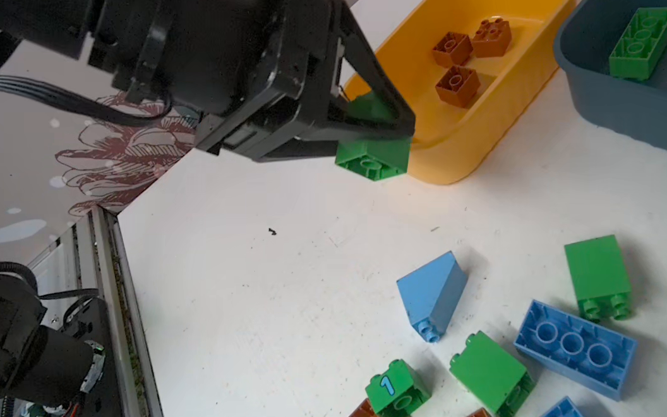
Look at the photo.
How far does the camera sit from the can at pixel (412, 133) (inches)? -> I don't see a can.
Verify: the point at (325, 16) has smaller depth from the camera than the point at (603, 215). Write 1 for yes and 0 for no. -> 1
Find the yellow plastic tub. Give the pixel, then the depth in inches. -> (457, 164), 14.0 inches
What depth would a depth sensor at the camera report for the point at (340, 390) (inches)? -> Roughly 13.0 inches from the viewpoint.
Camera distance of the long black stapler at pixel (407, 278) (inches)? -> No long black stapler in view, so I can't say.
